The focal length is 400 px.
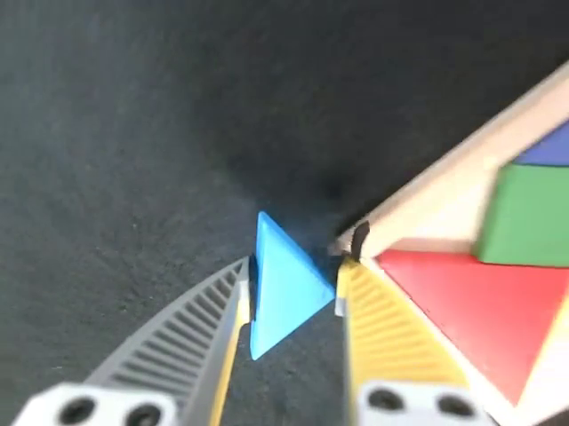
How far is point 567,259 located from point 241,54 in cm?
12.7

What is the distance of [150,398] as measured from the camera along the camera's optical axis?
0.072 metres

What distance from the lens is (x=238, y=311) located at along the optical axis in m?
0.113

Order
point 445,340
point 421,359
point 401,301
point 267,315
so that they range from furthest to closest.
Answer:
point 445,340, point 267,315, point 401,301, point 421,359

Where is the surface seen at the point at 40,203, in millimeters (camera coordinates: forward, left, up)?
(153, 88, 2)

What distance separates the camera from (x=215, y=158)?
5.53 inches

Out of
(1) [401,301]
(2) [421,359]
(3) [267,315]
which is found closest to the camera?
(2) [421,359]

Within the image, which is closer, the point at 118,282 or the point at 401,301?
the point at 401,301

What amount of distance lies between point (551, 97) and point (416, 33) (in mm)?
43

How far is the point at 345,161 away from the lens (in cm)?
13.7

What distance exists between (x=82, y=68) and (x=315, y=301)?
0.105 metres

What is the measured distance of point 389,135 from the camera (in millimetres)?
131

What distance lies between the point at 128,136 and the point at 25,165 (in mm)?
41

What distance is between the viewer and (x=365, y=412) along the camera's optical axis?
70mm

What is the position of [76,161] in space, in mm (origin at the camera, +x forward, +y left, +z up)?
(145, 71, 17)

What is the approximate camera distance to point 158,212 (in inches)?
5.97

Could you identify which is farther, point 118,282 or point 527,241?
point 118,282

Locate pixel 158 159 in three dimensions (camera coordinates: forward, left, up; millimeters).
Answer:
(143, 41, 17)

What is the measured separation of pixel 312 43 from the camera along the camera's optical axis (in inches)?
4.76

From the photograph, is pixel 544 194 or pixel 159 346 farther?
pixel 544 194

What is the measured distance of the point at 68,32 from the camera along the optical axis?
0.125m

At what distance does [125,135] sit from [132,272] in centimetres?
5.7

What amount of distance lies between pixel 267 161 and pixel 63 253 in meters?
0.091
